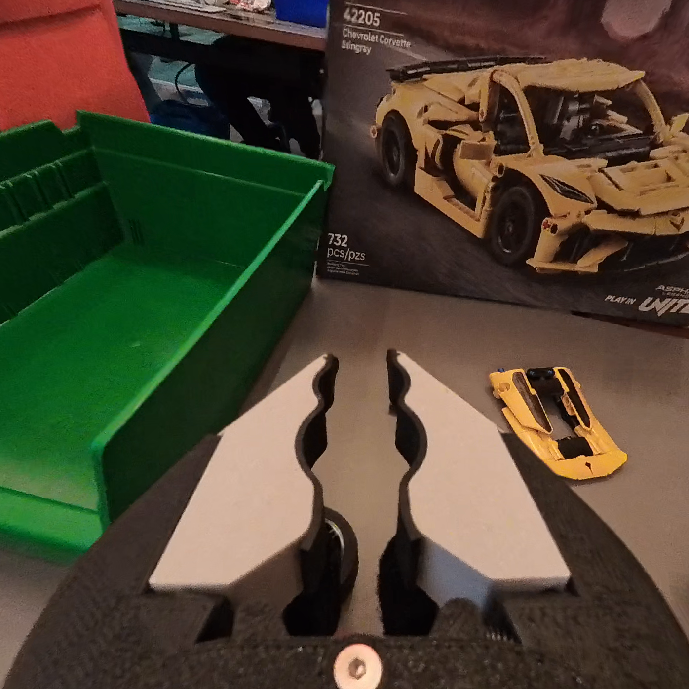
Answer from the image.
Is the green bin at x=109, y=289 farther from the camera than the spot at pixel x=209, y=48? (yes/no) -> No.
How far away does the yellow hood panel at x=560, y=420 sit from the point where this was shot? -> 0.281 m.
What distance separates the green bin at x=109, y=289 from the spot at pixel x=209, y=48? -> Approximately 1.658 m.
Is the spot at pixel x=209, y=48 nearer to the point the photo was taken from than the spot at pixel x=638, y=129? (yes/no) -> No.
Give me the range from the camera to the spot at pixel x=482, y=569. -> Its depth is about 0.059 m.
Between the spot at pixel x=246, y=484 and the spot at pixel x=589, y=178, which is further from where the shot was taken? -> I'd go with the spot at pixel x=589, y=178.
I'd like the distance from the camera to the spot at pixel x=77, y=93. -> 0.384 m or so.
